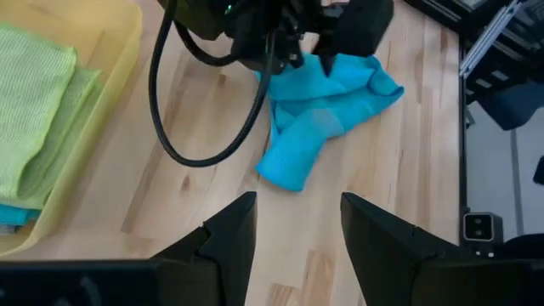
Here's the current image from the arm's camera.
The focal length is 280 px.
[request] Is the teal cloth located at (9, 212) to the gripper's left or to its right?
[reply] Left.
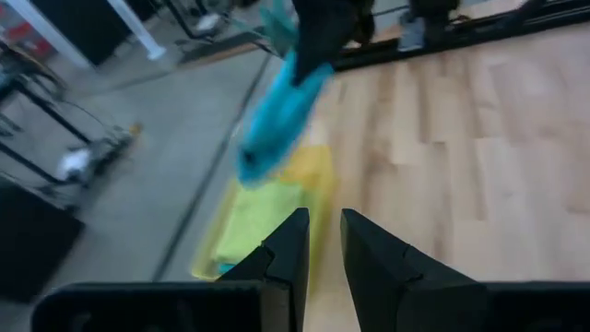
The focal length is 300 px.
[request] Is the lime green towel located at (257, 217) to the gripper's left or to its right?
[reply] Left.
